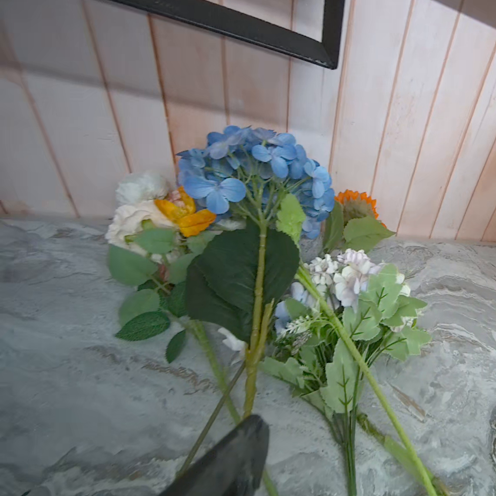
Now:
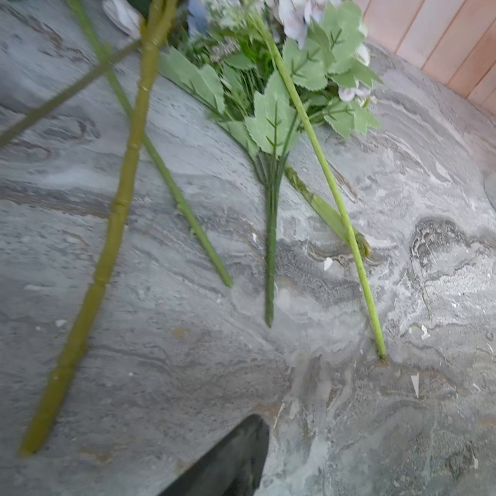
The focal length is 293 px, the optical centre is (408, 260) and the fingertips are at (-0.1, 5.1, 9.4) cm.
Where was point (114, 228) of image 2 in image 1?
out of view
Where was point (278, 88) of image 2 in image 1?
[343, 351]
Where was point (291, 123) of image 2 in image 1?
[356, 374]
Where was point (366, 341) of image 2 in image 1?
out of view
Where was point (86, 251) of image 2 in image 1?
out of view
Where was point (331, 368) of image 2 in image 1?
out of view
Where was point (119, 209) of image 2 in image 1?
out of view
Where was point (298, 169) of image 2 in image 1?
[368, 409]
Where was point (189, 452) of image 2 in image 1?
out of view
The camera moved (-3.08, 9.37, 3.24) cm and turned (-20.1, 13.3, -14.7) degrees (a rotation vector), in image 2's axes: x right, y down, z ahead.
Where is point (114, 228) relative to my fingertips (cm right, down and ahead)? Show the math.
Match in image 1: out of view, so can't triangulate
Depth: about 16.6 cm
Right of the camera: about -16.8 cm
Down from the camera: about -1.7 cm
Offset = (right, down, depth) - fingertips = (-16.8, -1.7, 16.6) - (-0.1, 5.1, 9.4) = (-16.7, -6.8, 7.2) cm
Would closing now pinch that exact spot? no
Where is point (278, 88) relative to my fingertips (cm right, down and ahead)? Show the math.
Match in image 1: (343, 351)
Lens distortion: small, but non-square pixels can throw off triangulation
Depth: about 24.9 cm
Right of the camera: about -11.1 cm
Down from the camera: about -13.7 cm
Offset = (right, down, depth) - fingertips = (-11.1, -13.7, 24.9) - (-0.1, 5.1, 9.4) = (-11.0, -18.8, 15.5) cm
Would closing now pinch that exact spot? no
